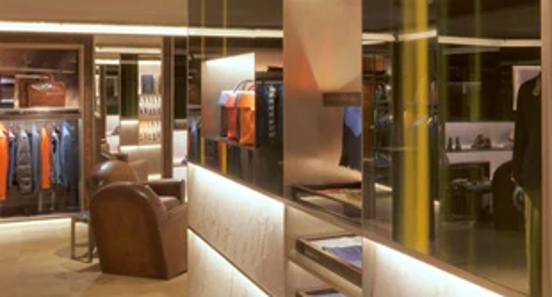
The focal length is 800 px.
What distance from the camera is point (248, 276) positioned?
4276mm

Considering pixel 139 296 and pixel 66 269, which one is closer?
pixel 139 296

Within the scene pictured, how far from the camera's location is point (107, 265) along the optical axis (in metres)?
7.96

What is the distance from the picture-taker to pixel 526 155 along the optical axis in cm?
178

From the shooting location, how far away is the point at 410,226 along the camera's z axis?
93.4 inches

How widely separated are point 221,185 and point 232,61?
80 centimetres

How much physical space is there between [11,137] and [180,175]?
2873mm

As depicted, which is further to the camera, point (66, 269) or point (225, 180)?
point (66, 269)

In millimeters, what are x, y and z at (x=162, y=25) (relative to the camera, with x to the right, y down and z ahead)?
(-1428, -1570, 10840)

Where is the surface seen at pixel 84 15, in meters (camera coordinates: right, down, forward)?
(-2.13, -1.49, 9.59)

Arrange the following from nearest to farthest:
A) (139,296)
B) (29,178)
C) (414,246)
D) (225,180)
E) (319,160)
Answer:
(414,246), (319,160), (225,180), (139,296), (29,178)

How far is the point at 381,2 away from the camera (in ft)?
8.81

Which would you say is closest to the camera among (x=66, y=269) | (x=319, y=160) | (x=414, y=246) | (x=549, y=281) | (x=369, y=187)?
(x=549, y=281)

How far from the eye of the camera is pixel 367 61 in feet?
9.23

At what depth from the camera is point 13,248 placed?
32.1ft

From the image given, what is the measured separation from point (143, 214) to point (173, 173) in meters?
5.83

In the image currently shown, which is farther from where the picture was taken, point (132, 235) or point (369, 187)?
point (132, 235)

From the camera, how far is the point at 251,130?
13.9 ft

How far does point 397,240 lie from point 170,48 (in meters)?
10.9

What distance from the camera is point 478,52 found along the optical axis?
205 centimetres

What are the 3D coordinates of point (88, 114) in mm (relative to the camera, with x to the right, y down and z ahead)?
(-2717, -473, 12335)

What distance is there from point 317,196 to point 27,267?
19.0 ft

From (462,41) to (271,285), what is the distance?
201 cm
